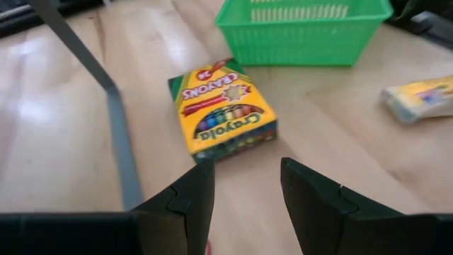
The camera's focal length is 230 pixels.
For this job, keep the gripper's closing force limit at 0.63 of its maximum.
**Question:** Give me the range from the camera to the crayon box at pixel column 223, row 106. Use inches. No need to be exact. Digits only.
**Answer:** 8

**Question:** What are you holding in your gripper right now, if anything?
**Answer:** Nothing

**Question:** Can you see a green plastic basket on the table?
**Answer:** Yes, there is a green basket at the top of the view.

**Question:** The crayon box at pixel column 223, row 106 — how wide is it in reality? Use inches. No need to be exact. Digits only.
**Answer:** 3

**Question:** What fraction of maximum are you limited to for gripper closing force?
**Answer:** 0.63 of maximum

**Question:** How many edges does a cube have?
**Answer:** A cube has twelve edges.

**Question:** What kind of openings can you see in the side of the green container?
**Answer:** Rows of narrow slots

